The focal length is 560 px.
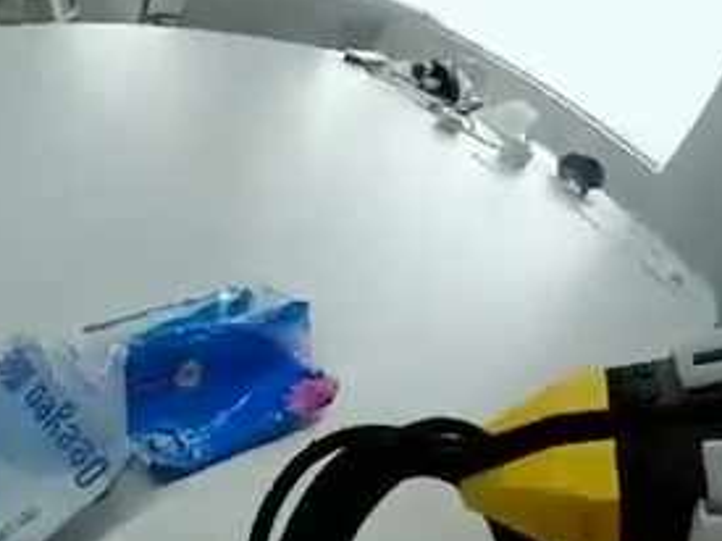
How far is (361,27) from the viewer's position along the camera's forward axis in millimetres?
2448

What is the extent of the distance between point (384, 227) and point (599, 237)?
0.66 metres

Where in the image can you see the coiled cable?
[339,539]

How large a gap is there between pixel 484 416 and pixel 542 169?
1044mm

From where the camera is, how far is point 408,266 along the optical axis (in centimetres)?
52.4

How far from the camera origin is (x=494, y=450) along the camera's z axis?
5.74 inches

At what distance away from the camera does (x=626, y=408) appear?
14.0cm

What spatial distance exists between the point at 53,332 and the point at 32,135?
0.28 meters

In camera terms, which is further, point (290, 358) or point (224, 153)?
point (224, 153)

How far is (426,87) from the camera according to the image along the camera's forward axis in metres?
1.49

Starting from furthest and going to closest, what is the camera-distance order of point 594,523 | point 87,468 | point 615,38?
point 615,38
point 87,468
point 594,523

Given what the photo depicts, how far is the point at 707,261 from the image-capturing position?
1.81m

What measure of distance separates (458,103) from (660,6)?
3.625ft

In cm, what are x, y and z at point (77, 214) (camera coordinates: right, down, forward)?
(-20.7, -5.1, 37.6)

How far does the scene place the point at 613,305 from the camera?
0.74 metres

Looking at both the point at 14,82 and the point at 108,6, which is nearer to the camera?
the point at 14,82

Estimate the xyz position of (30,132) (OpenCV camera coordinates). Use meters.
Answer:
(-0.304, -0.149, 0.453)

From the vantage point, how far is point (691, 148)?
1.77 metres
